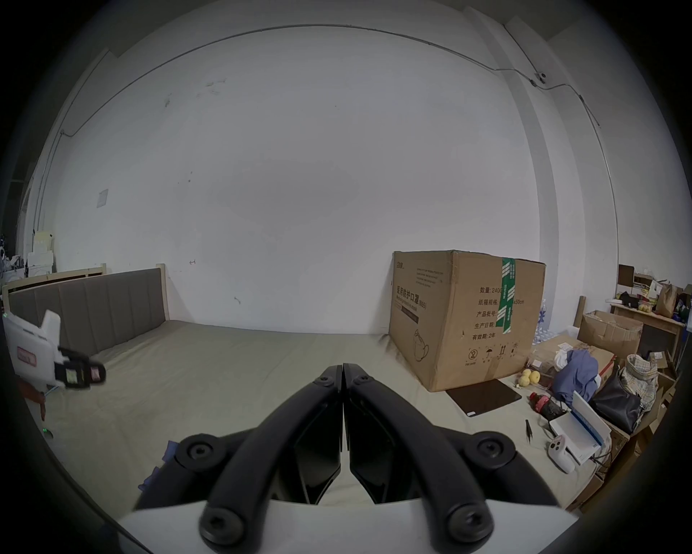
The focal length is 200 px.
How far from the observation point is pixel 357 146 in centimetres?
106.9

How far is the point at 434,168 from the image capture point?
110.3 centimetres

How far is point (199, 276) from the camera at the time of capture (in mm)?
1088

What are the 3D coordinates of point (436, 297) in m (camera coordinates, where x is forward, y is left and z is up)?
(0.667, -0.314, -0.067)

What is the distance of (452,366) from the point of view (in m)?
0.613

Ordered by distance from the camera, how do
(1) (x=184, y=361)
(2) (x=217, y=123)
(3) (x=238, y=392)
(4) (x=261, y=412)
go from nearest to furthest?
(4) (x=261, y=412) < (3) (x=238, y=392) < (1) (x=184, y=361) < (2) (x=217, y=123)

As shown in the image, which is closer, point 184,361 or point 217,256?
point 184,361

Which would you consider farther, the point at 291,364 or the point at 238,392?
the point at 291,364

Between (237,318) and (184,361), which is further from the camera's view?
(237,318)

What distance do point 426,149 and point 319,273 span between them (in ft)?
3.407

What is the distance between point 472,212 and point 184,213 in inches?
74.95

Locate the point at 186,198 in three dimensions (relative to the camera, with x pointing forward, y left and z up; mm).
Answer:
(1021, 1052, 525)

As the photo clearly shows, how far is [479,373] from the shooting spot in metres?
0.626

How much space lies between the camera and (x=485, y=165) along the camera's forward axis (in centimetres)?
110.6

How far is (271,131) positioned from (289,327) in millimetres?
1228

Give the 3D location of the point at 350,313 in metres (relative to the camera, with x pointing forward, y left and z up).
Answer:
(1.187, -0.028, -0.212)

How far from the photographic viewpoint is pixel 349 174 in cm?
108.9

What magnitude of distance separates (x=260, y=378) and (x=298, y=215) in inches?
33.38

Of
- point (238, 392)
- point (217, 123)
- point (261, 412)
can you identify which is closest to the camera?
point (261, 412)

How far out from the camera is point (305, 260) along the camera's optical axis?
1.133 m

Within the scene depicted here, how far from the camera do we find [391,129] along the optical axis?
1061 mm

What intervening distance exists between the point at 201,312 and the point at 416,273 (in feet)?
4.247

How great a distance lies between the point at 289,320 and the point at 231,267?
1.542ft
